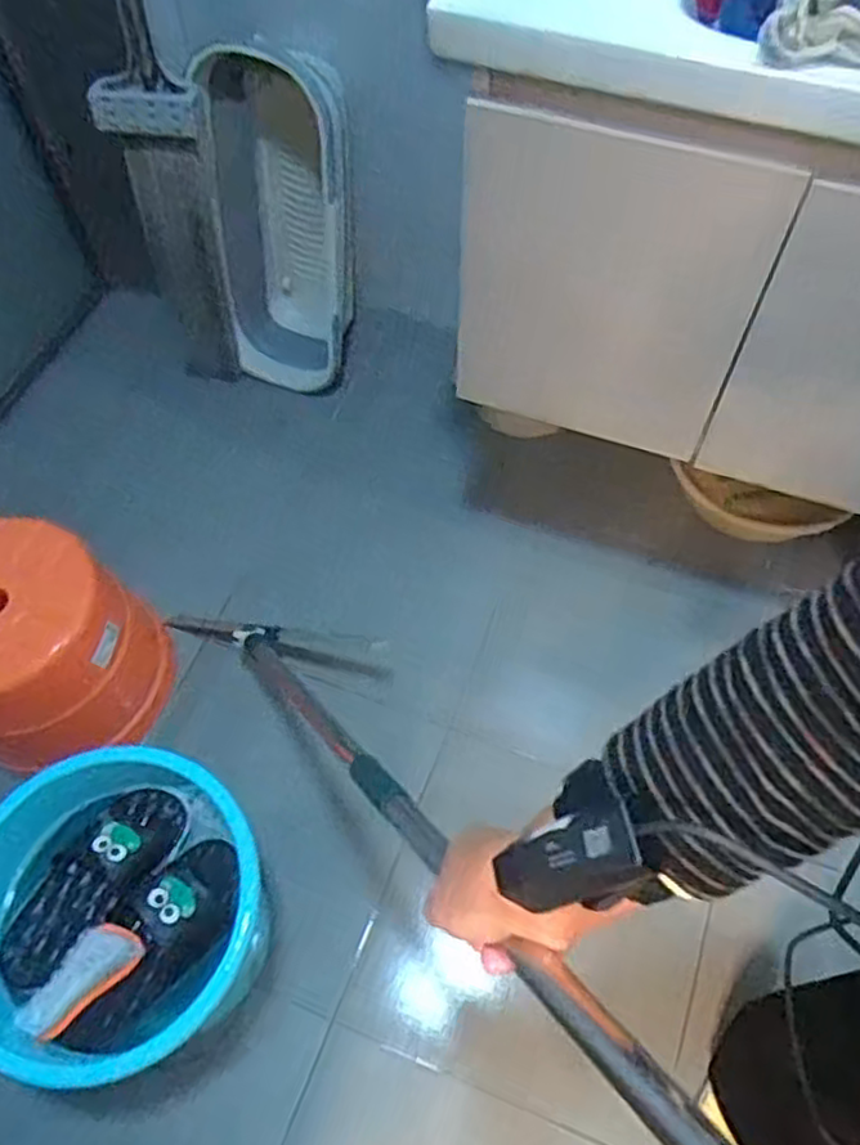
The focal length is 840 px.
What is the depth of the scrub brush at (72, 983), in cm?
85.6
